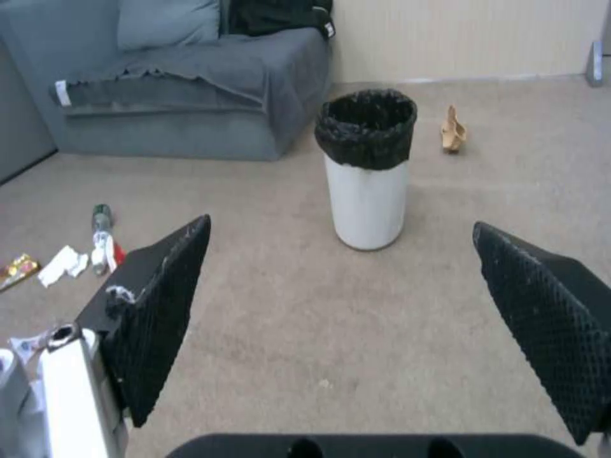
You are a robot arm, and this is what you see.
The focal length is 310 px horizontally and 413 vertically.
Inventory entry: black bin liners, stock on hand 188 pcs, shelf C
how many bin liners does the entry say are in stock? 188 pcs
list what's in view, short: sofa, cushion, dark cloths, lined bin, litter on floor, gripper fingers
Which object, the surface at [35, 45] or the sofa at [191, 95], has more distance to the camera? The surface at [35, 45]
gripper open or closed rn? open
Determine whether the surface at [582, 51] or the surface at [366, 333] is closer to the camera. The surface at [366, 333]
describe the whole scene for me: A room with a beige floor and a grey-blue sofa at the back left, with a cushion and dark fabric on it. A white bin with a black liner stands near the middle, with a crumpled brown item behind it to the right. Some litter, including a bottle and a white crumpled piece, lies on the left, and dark gripper fingers frame the view.
